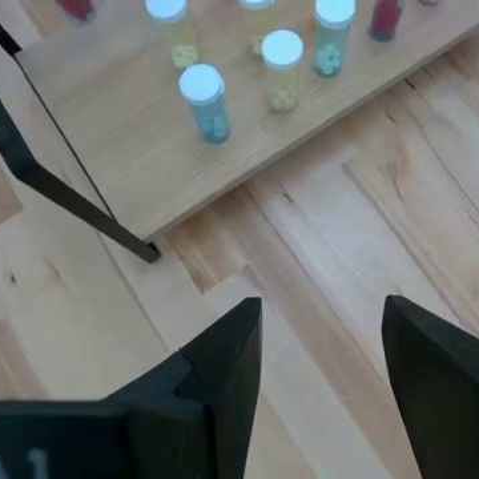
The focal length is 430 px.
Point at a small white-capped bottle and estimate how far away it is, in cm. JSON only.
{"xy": [178, 44], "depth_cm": 31.8}
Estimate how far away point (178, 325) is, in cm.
33.7
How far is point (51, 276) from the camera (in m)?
0.347
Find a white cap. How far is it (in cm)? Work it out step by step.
Location: (282, 48)
Endpoints: (262, 49), (302, 49)
Apparent size = 302 - 262 = 40 px
Physical size ≈ 2.6 cm
Distance from the camera = focal length · physical size / apparent size = 430 · 2.6 / 40 = 27.9 cm
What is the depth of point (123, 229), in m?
0.270
